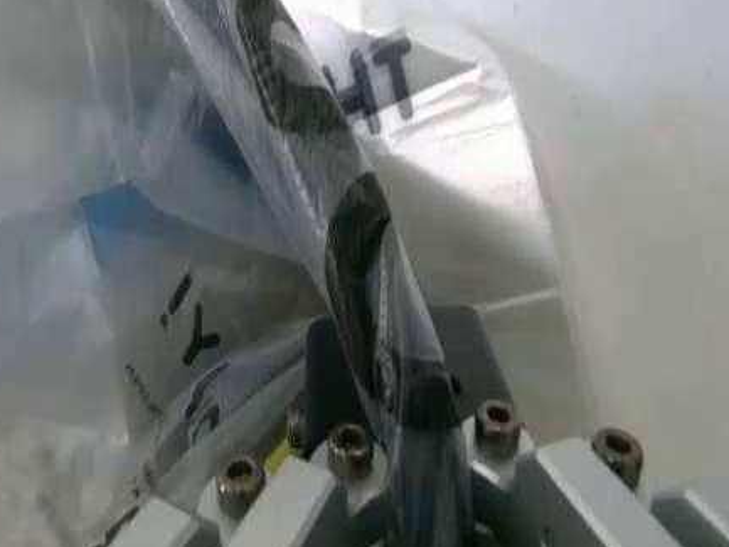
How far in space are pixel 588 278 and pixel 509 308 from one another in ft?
0.323

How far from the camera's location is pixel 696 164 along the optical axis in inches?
12.35

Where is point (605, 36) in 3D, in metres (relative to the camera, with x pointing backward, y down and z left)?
(-0.301, -0.094, -0.126)

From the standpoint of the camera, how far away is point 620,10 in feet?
0.973

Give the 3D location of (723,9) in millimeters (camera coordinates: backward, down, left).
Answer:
(-290, -99, -179)

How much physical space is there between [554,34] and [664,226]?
0.105 m

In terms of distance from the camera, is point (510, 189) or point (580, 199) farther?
point (580, 199)

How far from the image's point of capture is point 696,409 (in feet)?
1.173

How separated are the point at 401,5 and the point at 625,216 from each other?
0.157m

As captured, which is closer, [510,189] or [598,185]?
[510,189]

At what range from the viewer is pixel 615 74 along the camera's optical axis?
306mm

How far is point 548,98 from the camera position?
0.314 m

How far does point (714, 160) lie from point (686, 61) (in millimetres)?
45

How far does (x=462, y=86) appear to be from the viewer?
0.267 metres

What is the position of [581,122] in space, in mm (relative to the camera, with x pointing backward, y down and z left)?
(-316, -63, -120)

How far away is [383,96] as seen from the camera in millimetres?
272

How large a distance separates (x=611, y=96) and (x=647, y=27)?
29 mm

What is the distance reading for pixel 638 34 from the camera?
29.9cm

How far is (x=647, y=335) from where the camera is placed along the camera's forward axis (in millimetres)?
347

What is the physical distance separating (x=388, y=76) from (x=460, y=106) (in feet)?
0.120
